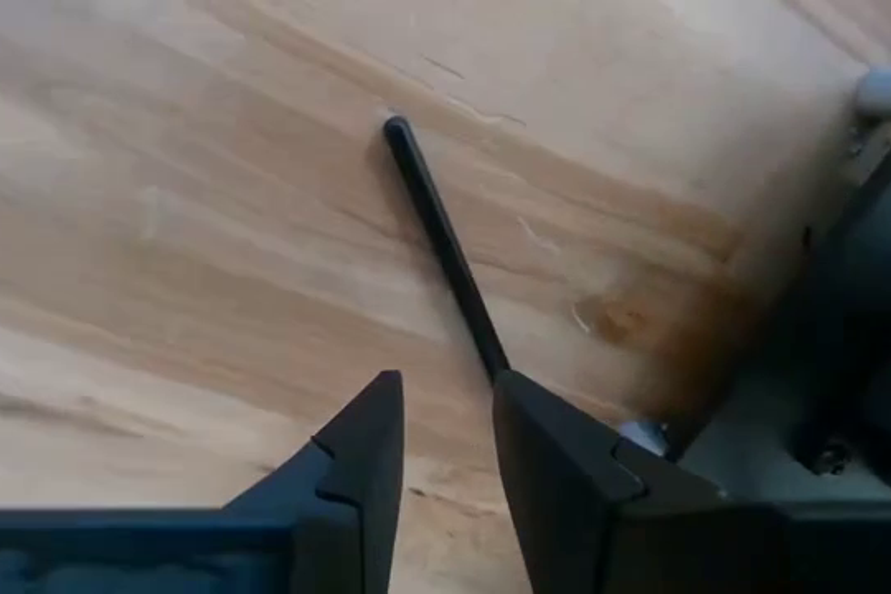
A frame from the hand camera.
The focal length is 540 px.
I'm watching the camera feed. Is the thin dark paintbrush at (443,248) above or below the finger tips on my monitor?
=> The thin dark paintbrush at (443,248) appears above the finger tips in the picture.
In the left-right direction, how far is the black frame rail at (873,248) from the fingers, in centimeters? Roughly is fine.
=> Roughly 9 centimeters right for the black frame rail at (873,248).
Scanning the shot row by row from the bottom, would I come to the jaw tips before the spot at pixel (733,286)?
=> Yes.
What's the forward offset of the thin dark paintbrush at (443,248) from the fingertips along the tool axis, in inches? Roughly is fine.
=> 1 inch forward.
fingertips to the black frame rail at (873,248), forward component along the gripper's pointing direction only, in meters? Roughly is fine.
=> Around 0.02 meters to go.
